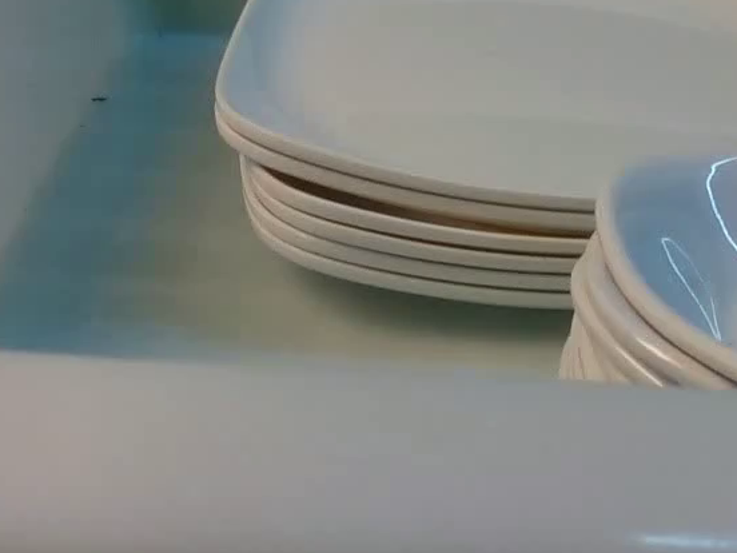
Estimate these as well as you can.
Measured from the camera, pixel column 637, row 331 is 220 mm away.
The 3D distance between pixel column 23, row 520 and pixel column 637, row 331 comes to 129 mm.
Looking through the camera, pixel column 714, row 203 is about 284 mm away.
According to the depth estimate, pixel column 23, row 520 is 122 mm from the camera.
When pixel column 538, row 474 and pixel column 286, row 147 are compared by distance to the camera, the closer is pixel column 538, row 474.
